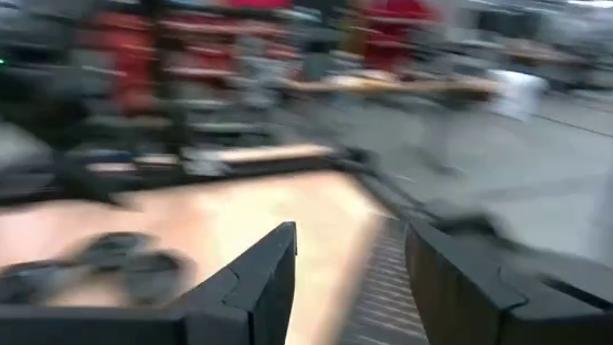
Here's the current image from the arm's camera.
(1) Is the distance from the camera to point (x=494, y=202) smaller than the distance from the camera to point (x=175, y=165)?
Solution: no
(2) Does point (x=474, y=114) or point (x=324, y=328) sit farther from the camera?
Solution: point (x=474, y=114)
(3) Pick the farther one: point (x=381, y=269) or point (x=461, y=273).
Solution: point (x=381, y=269)
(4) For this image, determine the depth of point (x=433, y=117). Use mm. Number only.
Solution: 3137
